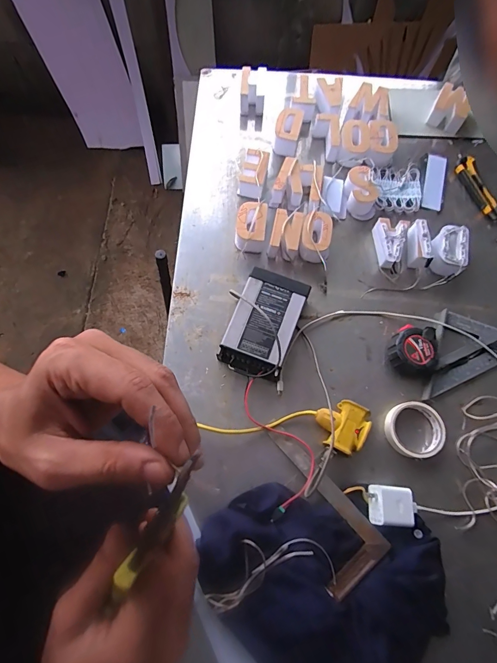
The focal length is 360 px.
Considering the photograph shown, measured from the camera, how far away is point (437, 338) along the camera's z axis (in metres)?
0.667

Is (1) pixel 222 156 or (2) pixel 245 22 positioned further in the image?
(2) pixel 245 22

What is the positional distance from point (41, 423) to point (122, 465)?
0.156ft

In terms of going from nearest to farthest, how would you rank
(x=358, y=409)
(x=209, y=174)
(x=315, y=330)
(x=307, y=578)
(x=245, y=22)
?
(x=307, y=578) < (x=358, y=409) < (x=315, y=330) < (x=209, y=174) < (x=245, y=22)

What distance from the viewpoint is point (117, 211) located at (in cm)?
165.0

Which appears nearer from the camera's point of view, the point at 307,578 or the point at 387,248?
the point at 307,578

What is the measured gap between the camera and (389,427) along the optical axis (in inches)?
23.95

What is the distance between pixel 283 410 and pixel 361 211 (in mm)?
441

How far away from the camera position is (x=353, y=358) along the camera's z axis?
2.221 feet

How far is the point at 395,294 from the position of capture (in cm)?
70.3

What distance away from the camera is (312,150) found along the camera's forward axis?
82.9 cm

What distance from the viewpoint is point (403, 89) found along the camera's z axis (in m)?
0.854

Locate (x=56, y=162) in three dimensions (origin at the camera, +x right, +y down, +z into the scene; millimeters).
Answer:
(-965, -843, 1804)

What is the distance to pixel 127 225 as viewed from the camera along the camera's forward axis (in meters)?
1.632

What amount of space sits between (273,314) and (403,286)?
276 mm

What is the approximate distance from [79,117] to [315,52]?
3.598 feet

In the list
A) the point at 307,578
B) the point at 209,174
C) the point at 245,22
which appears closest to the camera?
the point at 307,578

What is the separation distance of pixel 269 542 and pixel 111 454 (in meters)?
0.459

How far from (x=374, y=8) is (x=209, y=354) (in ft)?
4.965

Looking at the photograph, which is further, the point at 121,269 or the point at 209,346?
the point at 121,269

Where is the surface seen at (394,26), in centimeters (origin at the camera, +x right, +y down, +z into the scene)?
(54.4, -114.1, 140.5)

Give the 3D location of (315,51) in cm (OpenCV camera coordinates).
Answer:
(26.6, -111.2, 148.0)

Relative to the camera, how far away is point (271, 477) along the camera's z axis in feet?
1.910
